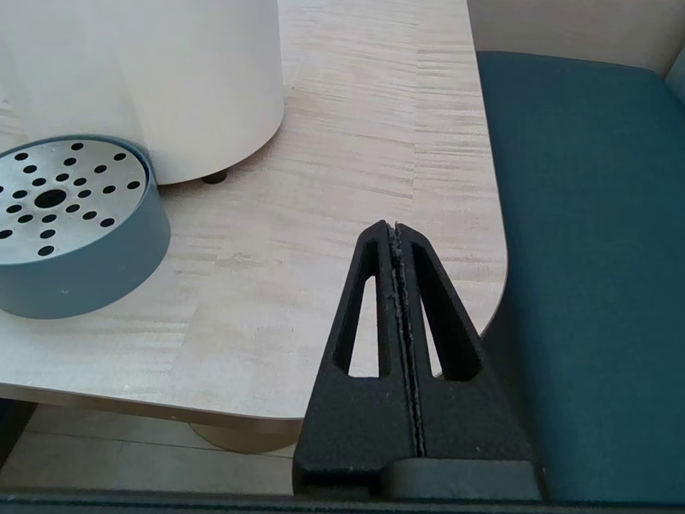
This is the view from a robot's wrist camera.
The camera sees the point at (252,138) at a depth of 35.4 centimetres.
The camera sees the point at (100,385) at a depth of 24.6 centimetres.
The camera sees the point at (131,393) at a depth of 24.3 centimetres.
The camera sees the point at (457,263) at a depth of 30.3 centimetres.
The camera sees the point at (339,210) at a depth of 33.6 centimetres.
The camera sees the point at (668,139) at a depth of 87.1 centimetres.
